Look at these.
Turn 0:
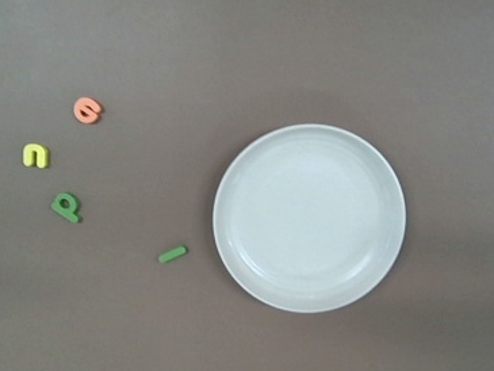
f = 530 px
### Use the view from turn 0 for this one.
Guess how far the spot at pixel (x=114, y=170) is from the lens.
Around 564 mm

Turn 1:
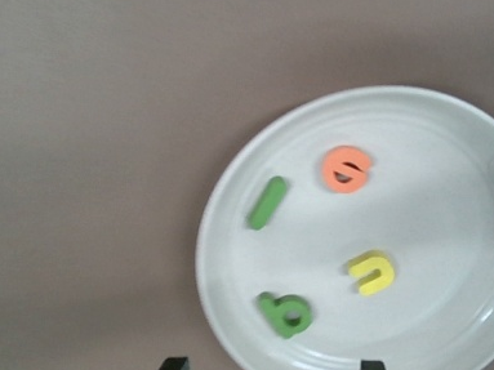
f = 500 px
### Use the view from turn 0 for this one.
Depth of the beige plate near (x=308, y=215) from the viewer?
Around 557 mm

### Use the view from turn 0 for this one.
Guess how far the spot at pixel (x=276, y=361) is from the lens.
Around 585 mm

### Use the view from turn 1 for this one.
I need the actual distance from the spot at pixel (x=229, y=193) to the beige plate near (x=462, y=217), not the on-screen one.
Around 136 mm

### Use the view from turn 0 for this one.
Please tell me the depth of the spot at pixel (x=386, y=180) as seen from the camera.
Around 534 mm

